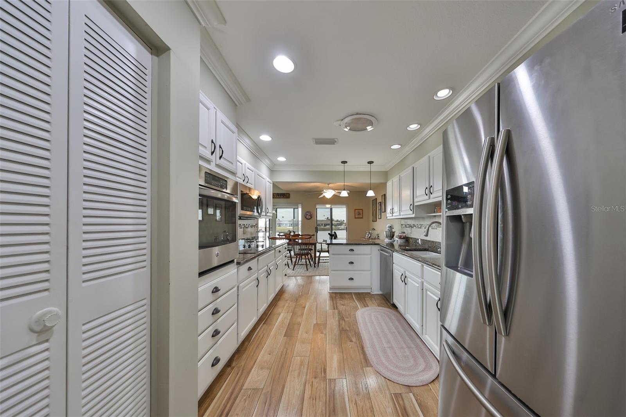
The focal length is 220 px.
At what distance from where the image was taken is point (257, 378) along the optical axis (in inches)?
70.4

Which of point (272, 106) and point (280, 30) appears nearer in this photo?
point (280, 30)

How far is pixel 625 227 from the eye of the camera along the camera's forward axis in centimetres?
49

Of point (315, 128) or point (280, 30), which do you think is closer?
point (280, 30)

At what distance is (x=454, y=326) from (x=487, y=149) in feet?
2.78

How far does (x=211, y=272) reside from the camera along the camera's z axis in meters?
1.61

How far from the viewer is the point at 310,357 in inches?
81.2

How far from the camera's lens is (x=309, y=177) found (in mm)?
5281

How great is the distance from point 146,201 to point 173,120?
0.40 metres

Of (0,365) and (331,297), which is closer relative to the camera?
(0,365)

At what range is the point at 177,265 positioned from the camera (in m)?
1.05

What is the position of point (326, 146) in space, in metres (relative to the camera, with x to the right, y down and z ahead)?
(0.23, -1.09, 3.83)

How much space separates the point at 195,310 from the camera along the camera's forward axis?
121 centimetres

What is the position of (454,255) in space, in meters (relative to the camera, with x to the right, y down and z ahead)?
(0.79, 0.26, 1.22)

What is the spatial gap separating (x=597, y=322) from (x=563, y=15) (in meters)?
1.76

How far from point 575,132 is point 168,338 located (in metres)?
1.62

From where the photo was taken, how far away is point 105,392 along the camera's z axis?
30.1 inches

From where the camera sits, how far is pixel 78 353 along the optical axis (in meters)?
0.68

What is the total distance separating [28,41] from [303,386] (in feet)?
7.37

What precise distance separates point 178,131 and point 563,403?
1679mm

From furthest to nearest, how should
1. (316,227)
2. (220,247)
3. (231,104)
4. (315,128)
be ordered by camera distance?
1. (316,227)
2. (315,128)
3. (231,104)
4. (220,247)

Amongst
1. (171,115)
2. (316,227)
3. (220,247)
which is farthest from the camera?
(316,227)

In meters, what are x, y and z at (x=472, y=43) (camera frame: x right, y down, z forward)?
(1.13, -1.17, 1.56)
